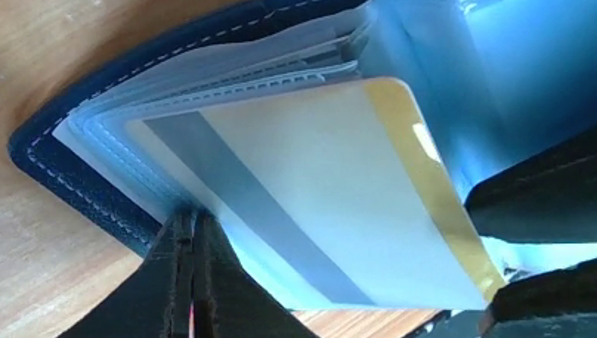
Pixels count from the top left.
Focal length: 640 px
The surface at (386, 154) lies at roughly 0.108 m from the camera.
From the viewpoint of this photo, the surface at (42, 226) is 0.130 m away.
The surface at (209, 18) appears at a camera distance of 0.123 m.
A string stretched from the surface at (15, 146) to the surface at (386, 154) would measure 0.068 m.
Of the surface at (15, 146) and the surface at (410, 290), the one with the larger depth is the surface at (410, 290).
